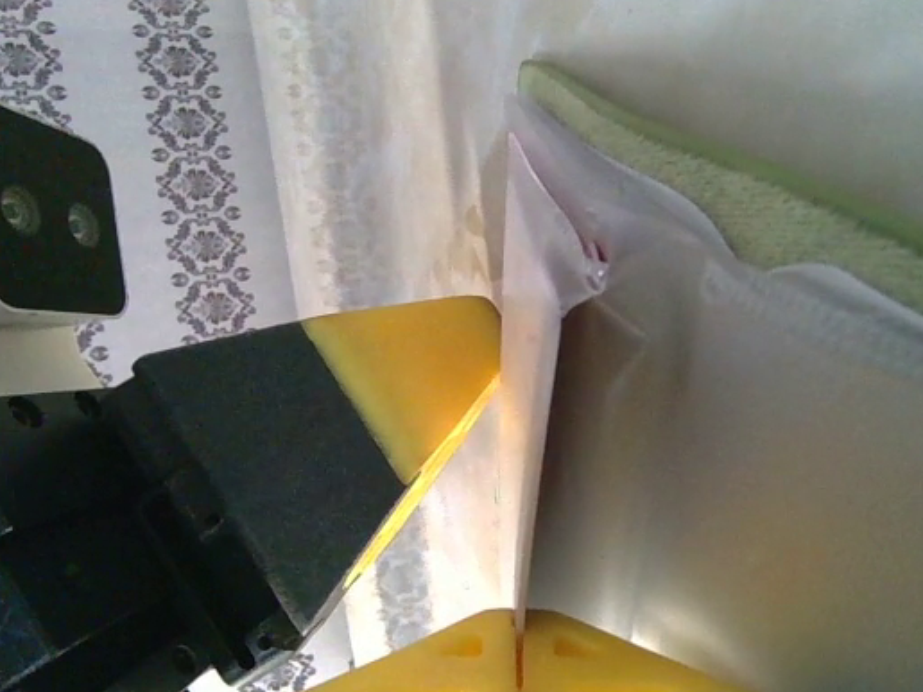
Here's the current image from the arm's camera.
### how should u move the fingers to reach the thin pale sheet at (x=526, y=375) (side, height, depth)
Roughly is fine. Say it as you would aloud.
Right: zero centimetres, up: one centimetre and forward: six centimetres

